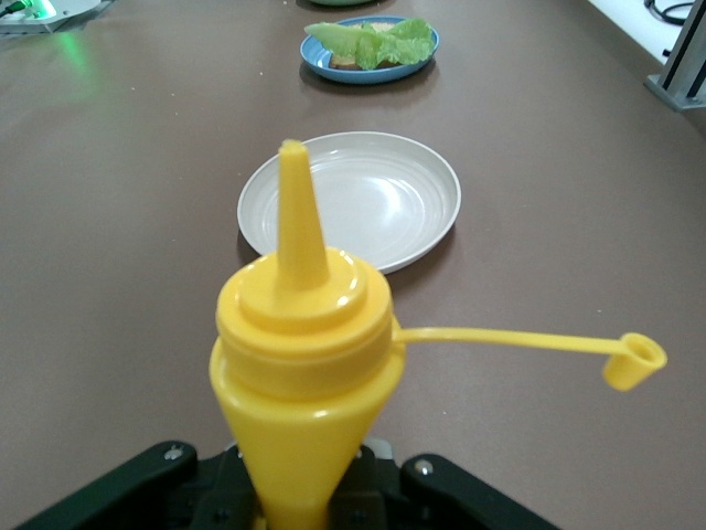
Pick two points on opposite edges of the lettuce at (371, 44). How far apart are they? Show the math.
Physical size ≈ 14.8 cm
Edges: (323, 46), (433, 42)
Size in the image = √((433 − 323)² + (46 − 42)²) = 110 px
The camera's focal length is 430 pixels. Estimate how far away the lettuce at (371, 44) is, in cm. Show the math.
Depth = focal length × physical size / size in the image = 430 × 14.8 / 110 = 57.9 cm
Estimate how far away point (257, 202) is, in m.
0.405
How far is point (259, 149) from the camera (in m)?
0.492
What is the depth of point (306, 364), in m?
0.077
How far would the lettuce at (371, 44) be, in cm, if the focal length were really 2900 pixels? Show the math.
Depth = focal length × physical size / size in the image = 2900 × 14.8 / 110 = 390.2 cm
